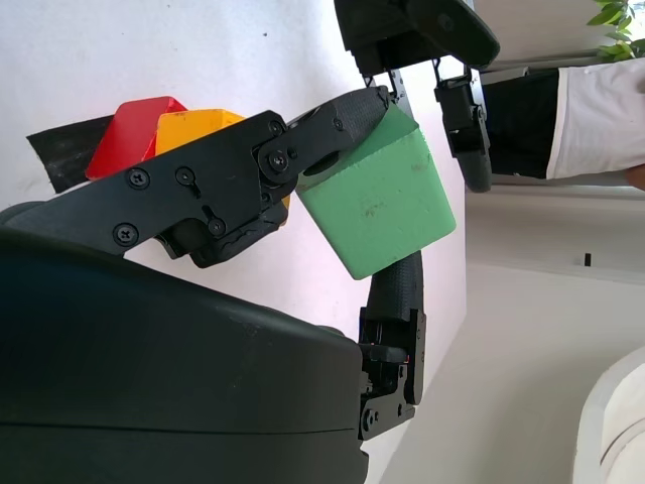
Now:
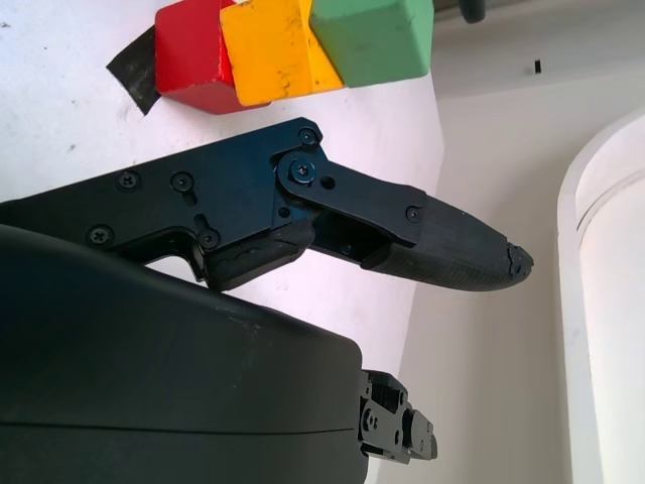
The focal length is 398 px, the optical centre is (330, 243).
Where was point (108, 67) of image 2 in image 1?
[29, 137]
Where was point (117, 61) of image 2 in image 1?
[45, 135]
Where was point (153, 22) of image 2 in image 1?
[113, 112]
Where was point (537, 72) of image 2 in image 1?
[586, 264]
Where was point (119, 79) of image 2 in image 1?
[38, 151]
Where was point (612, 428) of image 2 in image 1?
out of view
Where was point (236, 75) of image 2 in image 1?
hidden
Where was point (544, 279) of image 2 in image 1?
out of view
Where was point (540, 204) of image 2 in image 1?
[564, 408]
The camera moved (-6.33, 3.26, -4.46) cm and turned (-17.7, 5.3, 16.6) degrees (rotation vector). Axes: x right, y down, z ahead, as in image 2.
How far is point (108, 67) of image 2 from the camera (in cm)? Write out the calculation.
Match in image 1: (29, 137)
Lens distortion: small
With the camera's turn undone = (29, 137) rotated by (17.7, -5.3, -16.6) degrees = (-114, 96)
Shift in x = -114 − 108 = -222 px
Pixels from centre = -114 − 330 = -444 px
Depth = (focal length × move right − pixels from centre × move ahead) / shift = (398 × (-6.33) − (-444) × (-4.46)) / (-222) = (-2519.34 − 1980.24) / (-222) = -4499.58 / (-222) = 20.3 cm
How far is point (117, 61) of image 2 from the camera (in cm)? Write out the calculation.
Match in image 1: (45, 135)
Lens distortion: small
With the camera's turn undone = (45, 135) rotated by (17.7, -5.3, -16.6) degrees = (-96, 89)
Shift in x = -96 − 117 = -213 px
Pixels from centre = -96 − 330 = -426 px
Depth = (focal length × move right − pixels from centre × move ahead) / shift = (398 × (-6.33) − (-426) × (-4.46)) / (-213) = (-2519.34 − 1899.96) / (-213) = -4419.3 / (-213) = 20.7 cm
